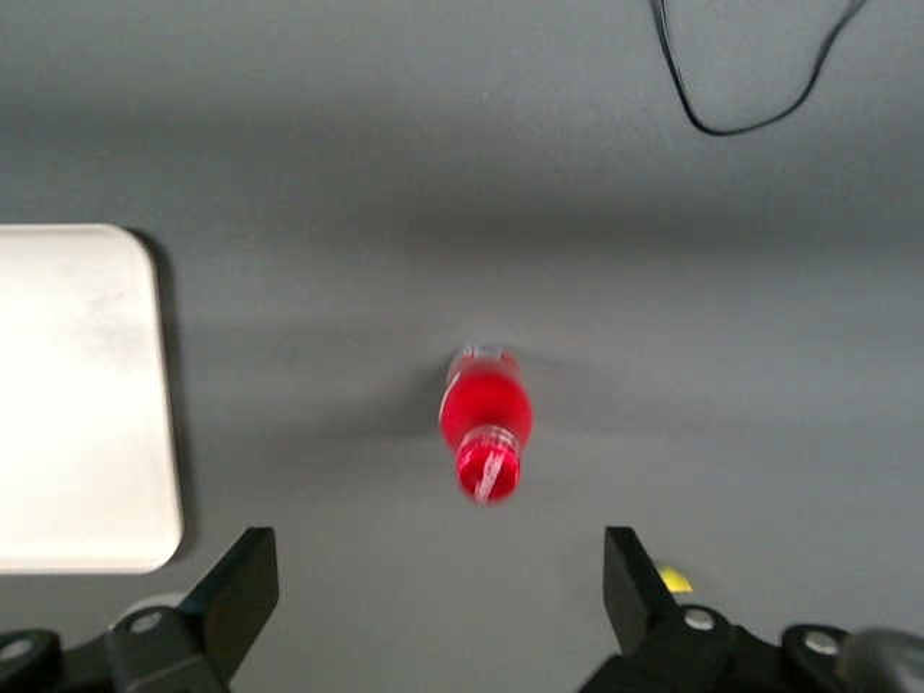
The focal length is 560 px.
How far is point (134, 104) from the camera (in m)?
0.38
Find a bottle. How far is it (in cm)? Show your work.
Position in the image: (485, 410)
Endpoints: (443, 437), (530, 409)
Span in pixels = √((530 − 443)² + (437 − 409)²) = 91 px
Physical span ≈ 4.7 cm
Distance from the camera = focal length × physical span / span in pixels = 560 × 4.7 / 91 = 28.9 cm
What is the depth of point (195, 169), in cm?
38.6
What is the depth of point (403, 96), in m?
0.38
